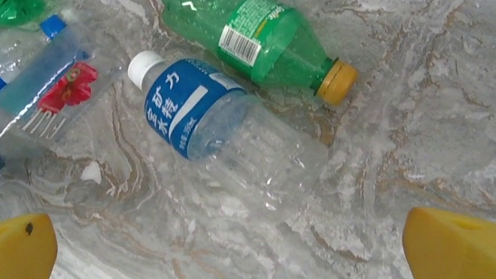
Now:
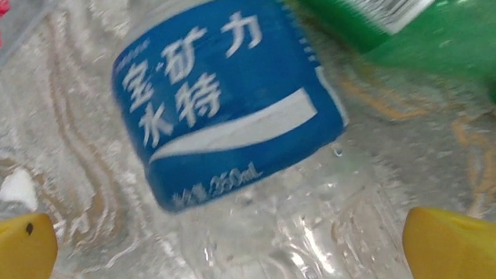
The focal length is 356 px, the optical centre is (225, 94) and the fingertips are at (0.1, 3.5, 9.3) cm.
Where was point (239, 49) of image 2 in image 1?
[173, 85]
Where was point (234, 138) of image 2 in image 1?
[183, 113]
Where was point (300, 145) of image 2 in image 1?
[207, 103]
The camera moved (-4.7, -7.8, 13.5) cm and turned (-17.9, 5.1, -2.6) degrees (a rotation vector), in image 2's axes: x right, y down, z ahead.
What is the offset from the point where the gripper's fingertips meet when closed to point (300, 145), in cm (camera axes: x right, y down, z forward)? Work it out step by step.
Same point in image 1: (207, 103)
Lens distortion: small
Corrected for the turn = (207, 103) rotated by (17.9, -5.1, 2.6) degrees = (175, -13)
Disparity in y = -13 − 145 = -158 px
Pixels from centre = -13 − 94 = -107 px
Depth = (focal length × move down − pixels from centre × move ahead) ÷ disparity = (356 × (-7.8) − (-107) × 13.5) ÷ (-158) = (-2776.8 − (-1444.5)) ÷ (-158) = -1332.3 ÷ (-158) = 8.4 cm
Right of the camera = (x − centre x) × depth ÷ focal length = (300 − 225) × 8.4 ÷ 356 = 1.8 cm
Down from the camera = (y − centre y) × depth ÷ focal length = (145 − 94) × 8.4 ÷ 356 = 1.2 cm
Offset = (right, down, depth) − fingertips = (1.8, 1.2, 8.4) − (0.1, 3.5, 9.3) = (1.7, -2.3, -0.9) cm
If I closed now, would that point be between the fingertips? no
